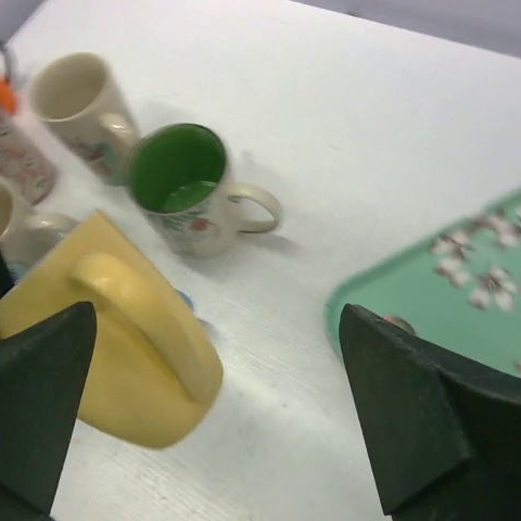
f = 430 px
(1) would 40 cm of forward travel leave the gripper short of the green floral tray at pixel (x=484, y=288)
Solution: no
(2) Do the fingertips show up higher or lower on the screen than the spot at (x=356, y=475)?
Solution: In the 2D image, the fingertips appear higher than the spot at (x=356, y=475).
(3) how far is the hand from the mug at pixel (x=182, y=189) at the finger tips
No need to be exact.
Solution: My estimate: 38 cm.
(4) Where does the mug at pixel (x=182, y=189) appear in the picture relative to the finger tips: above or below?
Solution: The mug at pixel (x=182, y=189) appears above the finger tips in the picture.
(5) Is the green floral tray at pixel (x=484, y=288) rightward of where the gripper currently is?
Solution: yes
